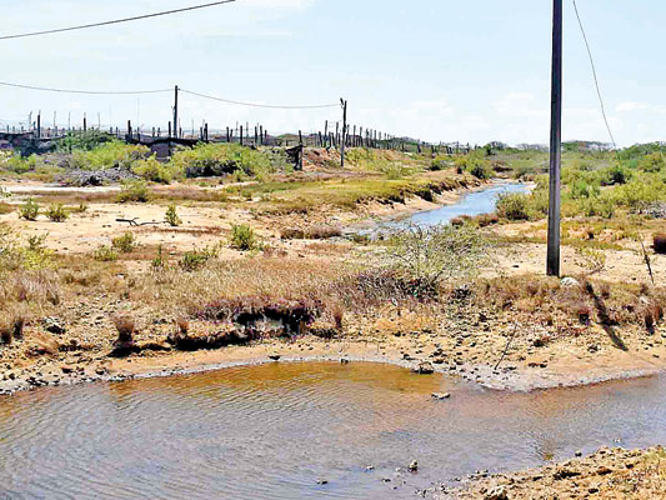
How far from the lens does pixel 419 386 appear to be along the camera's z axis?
11439 millimetres

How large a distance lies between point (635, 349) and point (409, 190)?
125 ft

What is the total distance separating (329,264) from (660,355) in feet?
23.7

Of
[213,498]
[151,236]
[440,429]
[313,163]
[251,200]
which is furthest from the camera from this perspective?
[313,163]

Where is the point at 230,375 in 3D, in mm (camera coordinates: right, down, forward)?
(-1290, 1606, 12149)

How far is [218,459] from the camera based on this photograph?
29.6 feet

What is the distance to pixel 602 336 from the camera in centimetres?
1322

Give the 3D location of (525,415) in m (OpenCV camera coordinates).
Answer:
(2.12, 1.83, 10.12)

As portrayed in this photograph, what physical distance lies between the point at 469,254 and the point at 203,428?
24.7 feet

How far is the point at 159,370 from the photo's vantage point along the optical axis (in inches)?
483

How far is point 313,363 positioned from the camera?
1273 centimetres

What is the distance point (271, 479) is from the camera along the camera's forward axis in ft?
27.7

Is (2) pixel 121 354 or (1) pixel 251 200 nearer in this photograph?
(2) pixel 121 354

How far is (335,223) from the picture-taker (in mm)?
35775

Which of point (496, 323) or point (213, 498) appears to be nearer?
point (213, 498)

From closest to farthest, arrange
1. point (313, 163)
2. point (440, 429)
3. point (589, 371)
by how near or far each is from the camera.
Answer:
point (440, 429), point (589, 371), point (313, 163)

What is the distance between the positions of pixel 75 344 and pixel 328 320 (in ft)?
11.6

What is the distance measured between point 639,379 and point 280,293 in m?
5.64

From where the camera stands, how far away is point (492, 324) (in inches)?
547

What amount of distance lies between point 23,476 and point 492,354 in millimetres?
6256

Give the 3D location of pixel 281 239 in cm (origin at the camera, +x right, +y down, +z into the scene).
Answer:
(-140, -30, 2636)

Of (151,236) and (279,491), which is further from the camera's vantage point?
(151,236)

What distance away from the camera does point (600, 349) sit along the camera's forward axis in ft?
41.6
